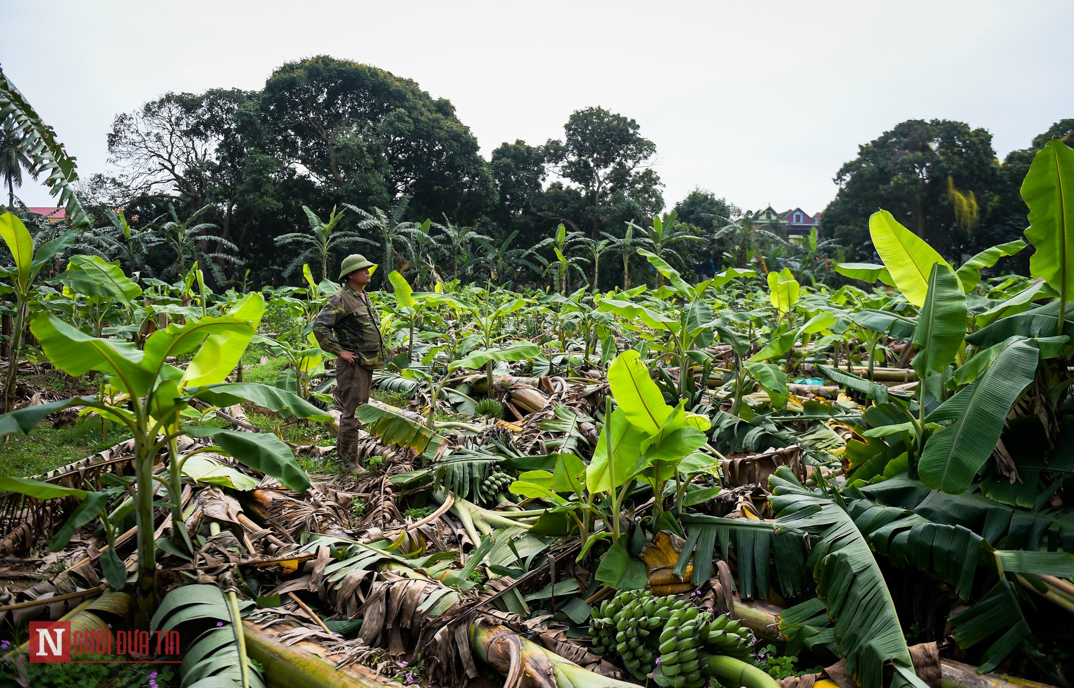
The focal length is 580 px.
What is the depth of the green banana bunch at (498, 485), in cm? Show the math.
Endpoints: (504, 472), (484, 500)
Actual span ≈ 23.9 cm
Span in pixels = √((504 - 484)² + (500 - 472)²) = 34 px
Depth = focal length × actual span / span in pixels = 580 × 23.9 / 34 = 407.7 cm
